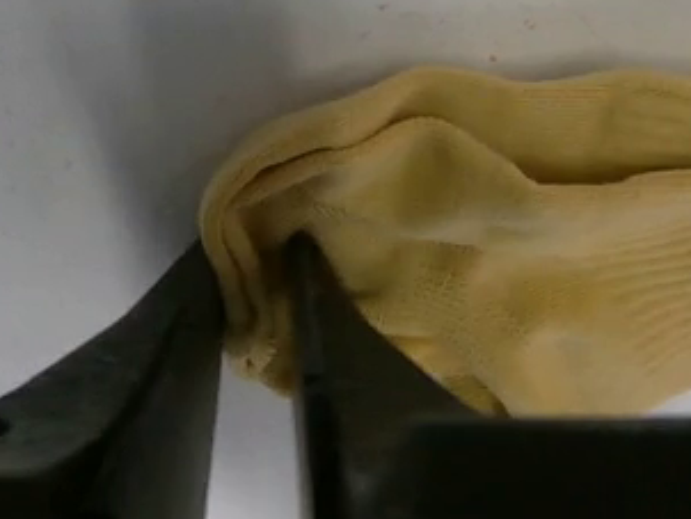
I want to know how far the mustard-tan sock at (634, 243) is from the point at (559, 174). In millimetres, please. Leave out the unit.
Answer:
20
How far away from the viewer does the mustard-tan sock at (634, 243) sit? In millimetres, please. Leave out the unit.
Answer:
149
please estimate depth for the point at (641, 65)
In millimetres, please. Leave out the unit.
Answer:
140
